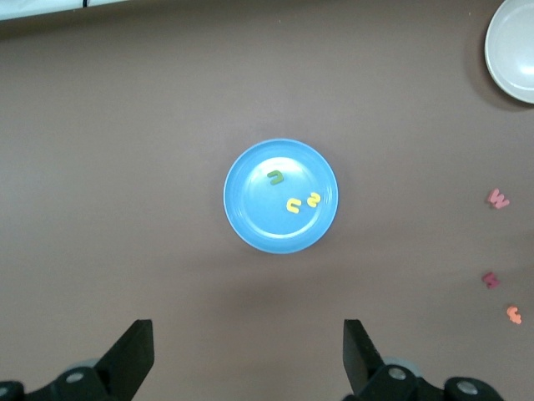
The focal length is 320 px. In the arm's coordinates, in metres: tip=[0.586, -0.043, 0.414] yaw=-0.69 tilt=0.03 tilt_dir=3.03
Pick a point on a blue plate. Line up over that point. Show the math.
Blue plate: pixel (280, 185)
Spot straight below the gripper: (269, 215)
Error right in the image ≈ 0.020 m
Error up in the image ≈ 0.051 m
Image right, in the arm's axes = (cos(yaw), sin(yaw)) = (cos(-0.69), sin(-0.69)) = (0.771, -0.637)
Image up, in the arm's axes = (-sin(yaw), cos(yaw)) = (0.637, 0.771)
Move = error right × image right + error up × image up = 0.020 × (0.771, -0.637) + 0.051 × (0.637, 0.771) = (0.048, 0.027) m
New position = tip + move = (0.586, -0.043) + (0.048, 0.027) = (0.634, -0.016) m
Distance to move = √(0.048² + 0.027²) = 0.055 m
Already lined up (within 0.02 m)? 0.055 ≥ 0.02, so no
